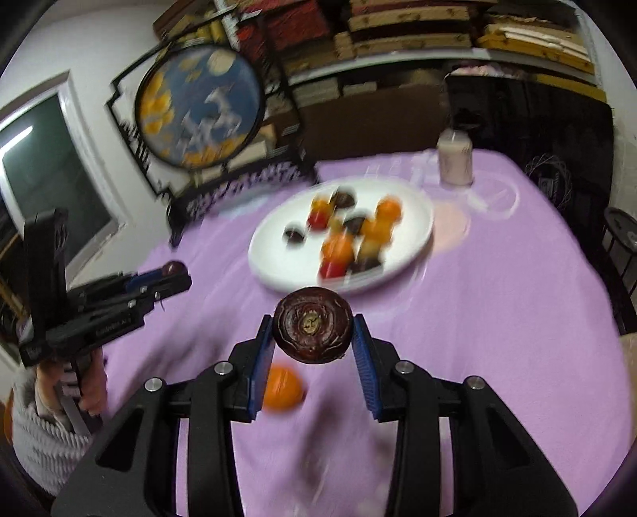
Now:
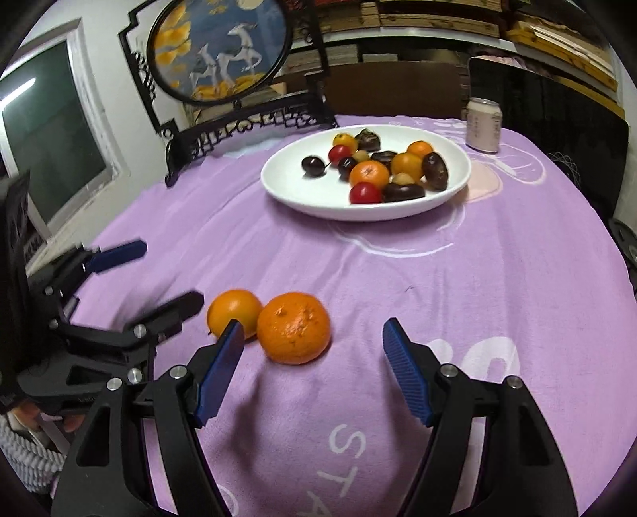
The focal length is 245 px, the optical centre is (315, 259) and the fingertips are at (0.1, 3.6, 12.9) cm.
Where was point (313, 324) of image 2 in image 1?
[287, 389]
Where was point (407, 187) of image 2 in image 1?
[372, 256]
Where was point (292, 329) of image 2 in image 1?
[275, 391]
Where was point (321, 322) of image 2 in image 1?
[294, 387]
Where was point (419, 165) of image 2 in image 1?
[383, 230]
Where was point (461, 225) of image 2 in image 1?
[422, 283]
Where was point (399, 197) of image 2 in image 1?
[365, 267]
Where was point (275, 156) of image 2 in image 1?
[261, 227]
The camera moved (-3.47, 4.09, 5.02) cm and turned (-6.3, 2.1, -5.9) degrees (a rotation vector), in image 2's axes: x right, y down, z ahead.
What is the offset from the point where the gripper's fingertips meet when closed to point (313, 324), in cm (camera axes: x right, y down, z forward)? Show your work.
In image 1: (287, 389)
Lens distortion: too large to triangulate
Estimated depth ≈ 13.3 cm
Right of the camera = (x − centre x) × depth ÷ focal length = (313 − 315) × 13.3 ÷ 245 = -0.1 cm
Down from the camera = (y − centre y) × depth ÷ focal length = (324 − 259) × 13.3 ÷ 245 = 3.5 cm
From the fingertips = (right, down, depth) − fingertips = (-0.1, 3.5, 13.3) − (0.1, 3.6, 12.9) = (-0.2, -0.1, 0.4) cm
If I closed now, would that point be between the fingertips? yes
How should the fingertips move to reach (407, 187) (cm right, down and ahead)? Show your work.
In image 1: (372, 256)
Lens distortion: too large to triangulate
Estimated depth ≈ 19.1 cm
Right of the camera ≈ 7.8 cm
Down from the camera ≈ -6.1 cm
From the fingertips = (right, down, depth) − fingertips = (7.8, -6.1, 19.1) − (0.1, 3.6, 12.9) = (7.7, -9.7, 6.2) cm
If I closed now, would that point be between the fingertips? no
